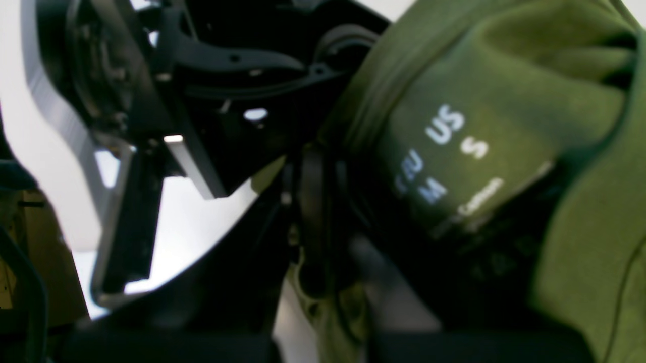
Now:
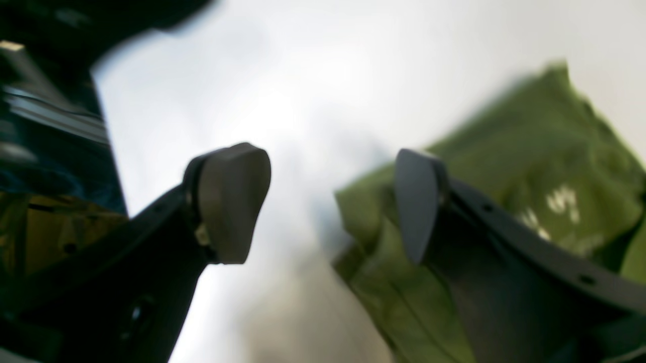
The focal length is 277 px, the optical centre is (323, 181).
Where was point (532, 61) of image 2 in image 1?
out of view
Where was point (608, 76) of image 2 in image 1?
out of view
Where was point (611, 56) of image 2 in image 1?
out of view
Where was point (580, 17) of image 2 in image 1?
out of view
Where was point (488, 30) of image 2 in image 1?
out of view
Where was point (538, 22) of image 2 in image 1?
out of view
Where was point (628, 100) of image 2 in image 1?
out of view
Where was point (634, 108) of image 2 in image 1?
out of view
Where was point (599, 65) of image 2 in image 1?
out of view
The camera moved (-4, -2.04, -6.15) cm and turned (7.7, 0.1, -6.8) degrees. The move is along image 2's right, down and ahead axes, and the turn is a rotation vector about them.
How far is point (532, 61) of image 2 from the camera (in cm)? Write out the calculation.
Same point in image 1: out of view, so can't triangulate
Estimated depth ~ 18.8 cm
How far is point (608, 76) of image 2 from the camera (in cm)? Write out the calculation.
Same point in image 1: out of view, so can't triangulate
Estimated depth ~ 16.7 cm
